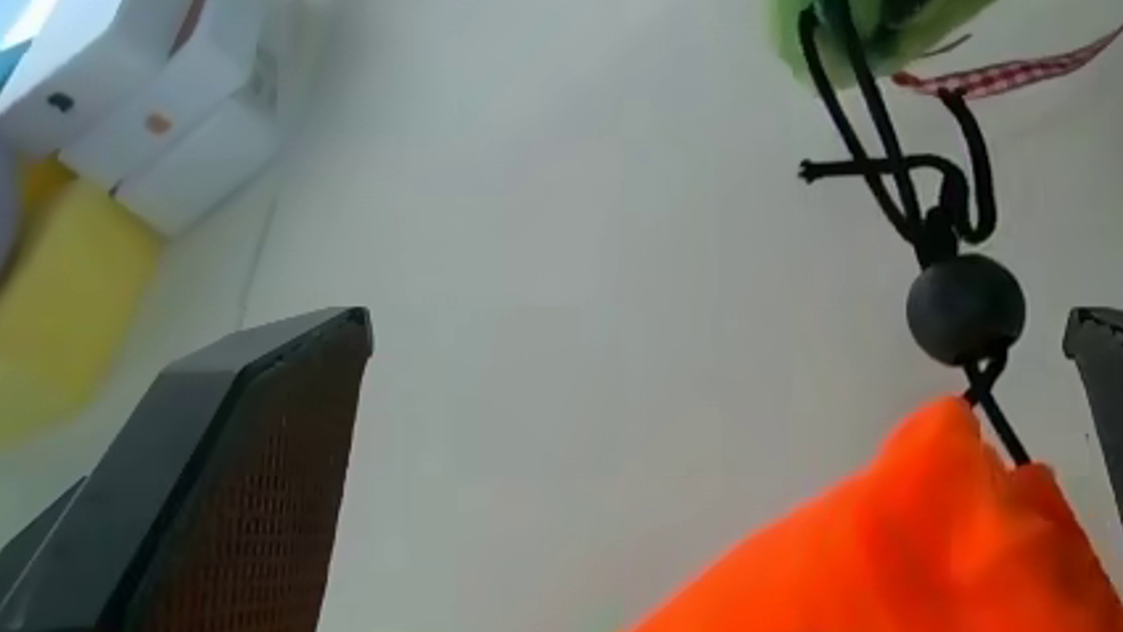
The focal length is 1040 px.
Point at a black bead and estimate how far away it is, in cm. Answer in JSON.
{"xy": [968, 310], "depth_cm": 14.9}
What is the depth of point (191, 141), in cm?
47.4
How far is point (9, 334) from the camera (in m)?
0.42
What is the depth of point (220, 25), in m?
0.48
